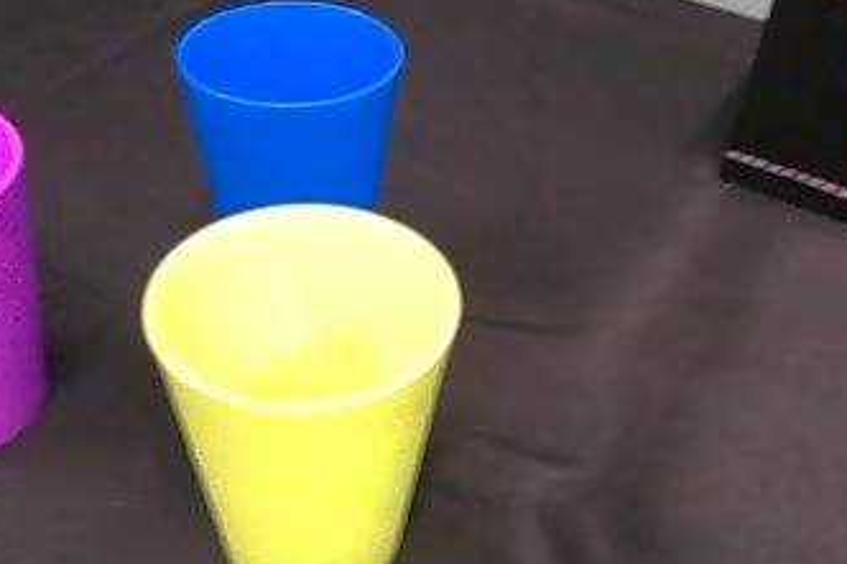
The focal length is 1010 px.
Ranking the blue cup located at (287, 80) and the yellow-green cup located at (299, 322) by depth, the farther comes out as the blue cup.
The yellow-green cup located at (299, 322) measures 6cm across.
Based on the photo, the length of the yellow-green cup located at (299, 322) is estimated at 9cm.
